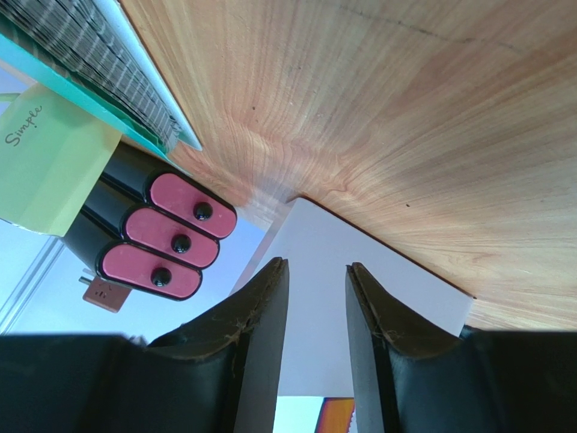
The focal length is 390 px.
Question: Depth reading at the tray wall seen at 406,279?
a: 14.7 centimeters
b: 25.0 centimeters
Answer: b

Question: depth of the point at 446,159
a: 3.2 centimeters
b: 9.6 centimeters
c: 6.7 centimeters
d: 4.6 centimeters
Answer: b

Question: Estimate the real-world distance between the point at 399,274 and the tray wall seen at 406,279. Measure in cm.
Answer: 0.6 centimeters

